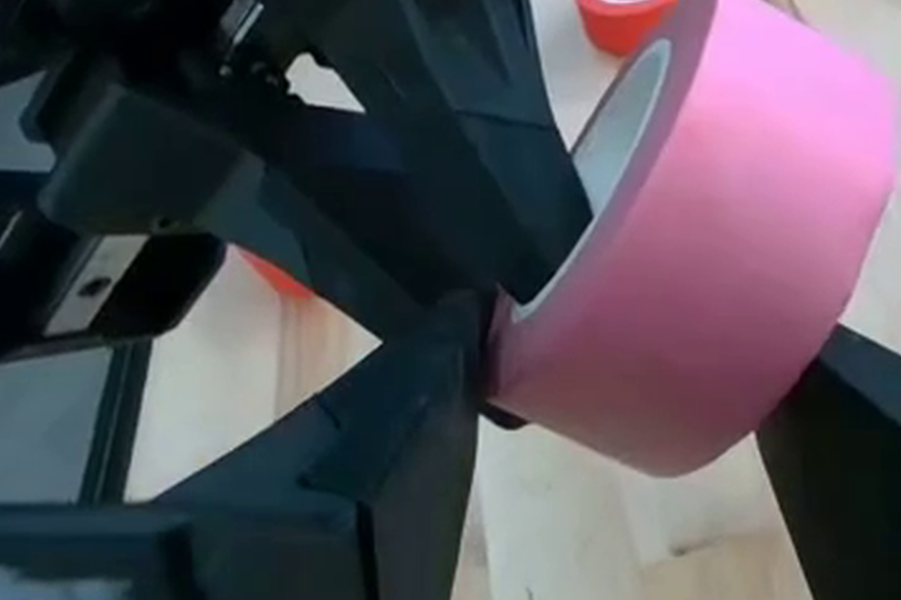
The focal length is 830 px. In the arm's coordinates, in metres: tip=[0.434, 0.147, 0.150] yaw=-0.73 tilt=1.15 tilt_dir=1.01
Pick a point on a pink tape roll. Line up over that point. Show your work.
Pink tape roll: pixel (735, 150)
Going straight down, the gripper lands at: (633, 334)
Offset right in the image ≈ 0.019 m
Offset up in the image ≈ -0.002 m
Image right, in the arm's axes = (cos(yaw), sin(yaw)) = (cos(-0.73), sin(-0.73)) = (0.745, -0.667)
Image up, in the arm's axes = (-sin(yaw), cos(yaw)) = (0.667, 0.745)
Move = offset right × image right + offset up × image up = 0.019 × (0.745, -0.667) + (-0.002) × (0.667, 0.745) = (0.013, -0.014) m
Target = tip + move = (0.434, 0.147) + (0.013, -0.014) = (0.447, 0.133) m
Length of the move = √(0.013² + (-0.014)²) = 0.019 m
Already lined up (within 0.02 m)? 0.019 < 0.02, so yes
